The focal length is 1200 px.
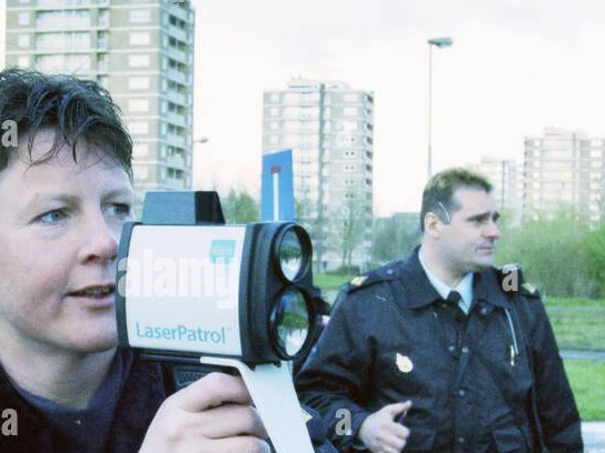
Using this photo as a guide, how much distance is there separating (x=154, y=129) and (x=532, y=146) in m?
17.3

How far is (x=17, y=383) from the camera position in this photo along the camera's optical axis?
5.42ft

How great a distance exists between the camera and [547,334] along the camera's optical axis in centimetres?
492

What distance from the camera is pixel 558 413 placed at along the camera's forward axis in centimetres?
485

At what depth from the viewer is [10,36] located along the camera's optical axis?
1387 inches

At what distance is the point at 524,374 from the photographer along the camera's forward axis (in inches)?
185

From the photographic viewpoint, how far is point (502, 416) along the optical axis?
4.56 meters

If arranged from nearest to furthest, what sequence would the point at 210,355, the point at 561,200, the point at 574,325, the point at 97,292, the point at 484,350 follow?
the point at 210,355 < the point at 97,292 < the point at 484,350 < the point at 574,325 < the point at 561,200

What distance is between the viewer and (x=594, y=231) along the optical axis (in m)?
21.5

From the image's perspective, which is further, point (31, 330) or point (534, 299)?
point (534, 299)

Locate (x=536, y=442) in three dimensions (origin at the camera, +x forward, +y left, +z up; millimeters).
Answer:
(4775, -914, -850)

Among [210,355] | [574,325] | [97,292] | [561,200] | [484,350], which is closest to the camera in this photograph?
[210,355]

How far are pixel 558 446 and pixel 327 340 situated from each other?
1009 mm

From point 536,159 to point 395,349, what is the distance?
35.9 metres

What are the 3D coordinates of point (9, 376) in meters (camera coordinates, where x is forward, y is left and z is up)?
(1.62, 0.40, -0.21)

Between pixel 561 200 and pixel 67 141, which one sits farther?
pixel 561 200

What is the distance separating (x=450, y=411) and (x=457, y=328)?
358 millimetres

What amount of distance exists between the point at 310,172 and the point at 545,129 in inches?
378

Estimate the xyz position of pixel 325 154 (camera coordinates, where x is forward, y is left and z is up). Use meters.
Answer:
(27.14, -0.48, 1.58)

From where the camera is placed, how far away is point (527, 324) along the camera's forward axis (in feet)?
16.0

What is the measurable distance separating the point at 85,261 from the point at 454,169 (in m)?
3.87

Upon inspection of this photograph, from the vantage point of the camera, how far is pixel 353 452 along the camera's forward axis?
4.50m

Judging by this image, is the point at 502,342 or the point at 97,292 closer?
the point at 97,292
